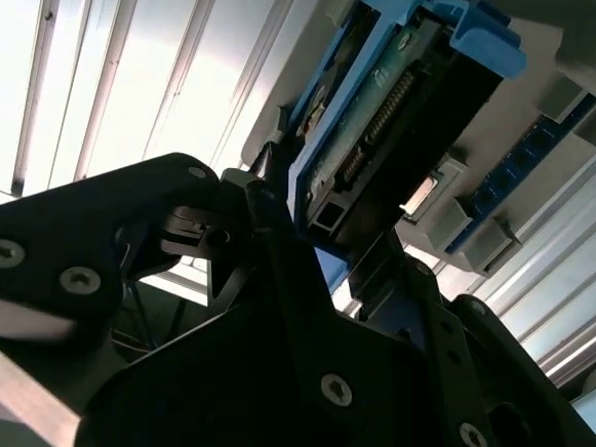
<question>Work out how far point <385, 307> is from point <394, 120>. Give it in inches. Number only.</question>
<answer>2.0</answer>
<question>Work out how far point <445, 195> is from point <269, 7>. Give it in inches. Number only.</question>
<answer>6.5</answer>
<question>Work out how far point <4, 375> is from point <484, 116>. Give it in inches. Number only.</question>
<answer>10.7</answer>
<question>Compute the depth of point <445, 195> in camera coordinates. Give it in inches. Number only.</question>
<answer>11.0</answer>
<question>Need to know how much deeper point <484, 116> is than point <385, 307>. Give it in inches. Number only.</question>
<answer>5.7</answer>
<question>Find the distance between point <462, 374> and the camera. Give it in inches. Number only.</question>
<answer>3.2</answer>
